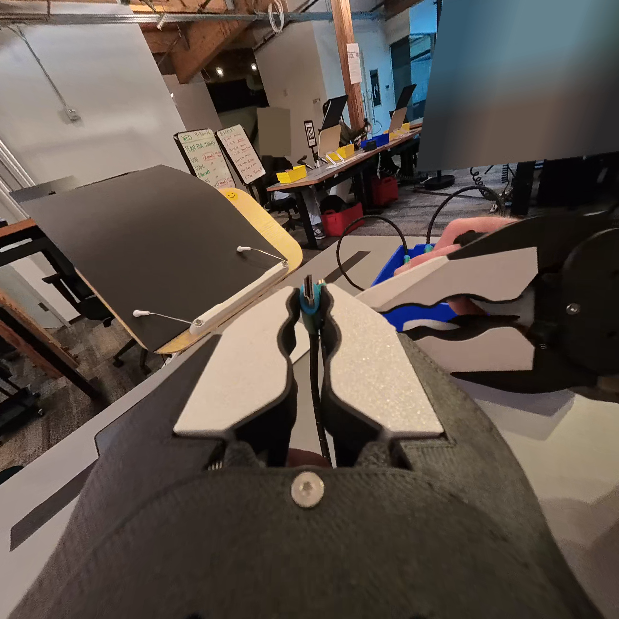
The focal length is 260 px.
Q: is the camera less than 900 millimetres away from the point at (x=251, y=255)
True or false?
A: True.
Q: Say whether the point at (x=136, y=333) is located less than 600 millimetres from the camera that shot this. True or false?
A: True.
Q: Give the depth of the point at (x=441, y=524) relative to the camera. In mm, please. A rough figure will do.
A: 44 millimetres.
Q: The point at (x=463, y=368) or the point at (x=88, y=160): which one is farther away from the camera?
A: The point at (x=88, y=160).
Q: how far is it the hdmi plug at pixel (x=307, y=289) to the point at (x=88, y=160)
In mm, please. A rough figure will do.
A: 4788 millimetres.
